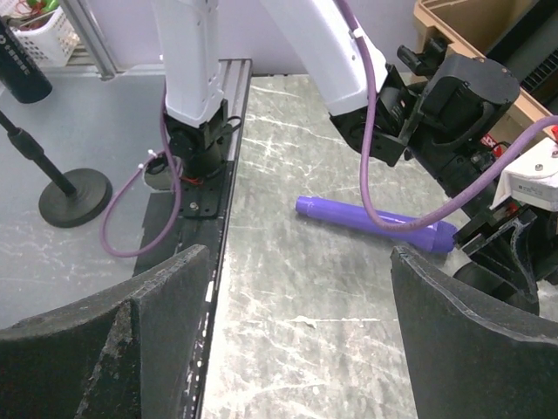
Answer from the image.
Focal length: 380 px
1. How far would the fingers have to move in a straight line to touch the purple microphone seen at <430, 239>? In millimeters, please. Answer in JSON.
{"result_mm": 401}
